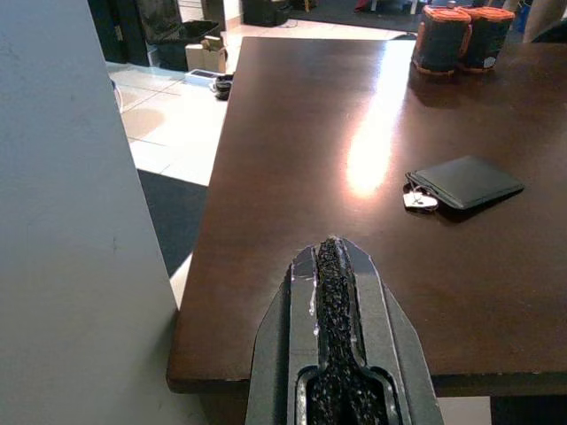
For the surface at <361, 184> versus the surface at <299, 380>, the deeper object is the surface at <361, 184>.
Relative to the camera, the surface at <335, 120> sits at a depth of 17.8 in.
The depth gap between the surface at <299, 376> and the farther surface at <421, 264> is 8.1 in.
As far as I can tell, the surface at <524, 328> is 8.8 in from the camera.
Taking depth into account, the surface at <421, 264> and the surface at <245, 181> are 6.8 in apart.
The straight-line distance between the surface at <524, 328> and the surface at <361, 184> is 6.8 in.
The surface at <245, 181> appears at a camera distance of 13.6 in.
